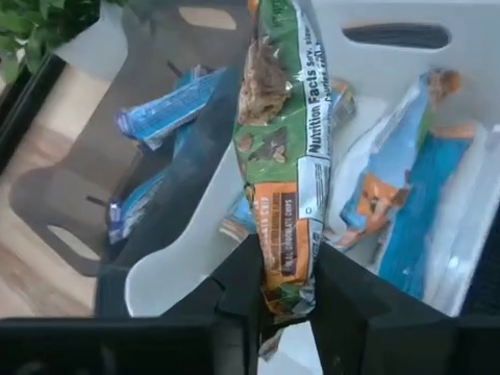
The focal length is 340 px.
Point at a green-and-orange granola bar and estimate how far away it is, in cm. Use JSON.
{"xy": [285, 124], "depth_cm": 8.8}
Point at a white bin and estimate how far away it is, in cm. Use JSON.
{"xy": [498, 42], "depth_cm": 14.9}
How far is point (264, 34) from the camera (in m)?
0.091
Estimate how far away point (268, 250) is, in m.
0.086
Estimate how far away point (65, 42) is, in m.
0.314
